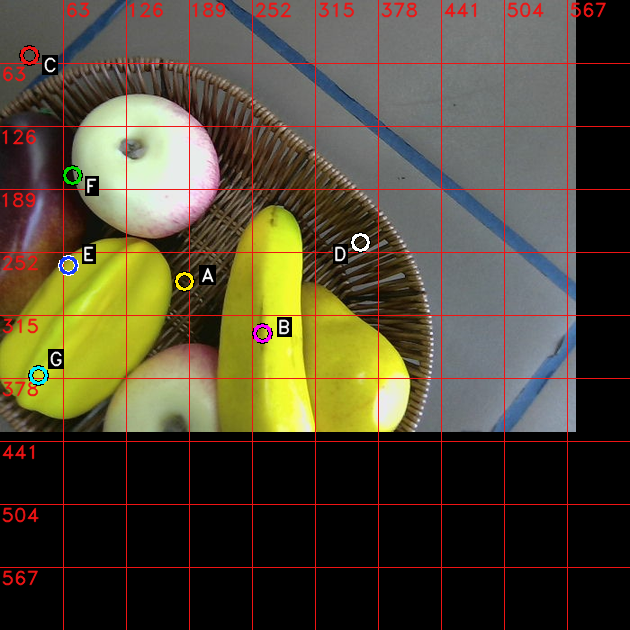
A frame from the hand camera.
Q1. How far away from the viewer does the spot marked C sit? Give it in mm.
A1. 305

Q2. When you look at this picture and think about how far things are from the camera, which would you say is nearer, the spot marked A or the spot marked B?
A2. spot marked B

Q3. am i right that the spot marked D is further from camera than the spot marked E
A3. yes

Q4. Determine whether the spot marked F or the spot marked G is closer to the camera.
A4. spot marked G

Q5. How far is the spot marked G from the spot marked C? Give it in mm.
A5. 233

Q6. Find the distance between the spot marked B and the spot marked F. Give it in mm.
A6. 144

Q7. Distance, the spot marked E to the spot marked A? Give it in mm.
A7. 72

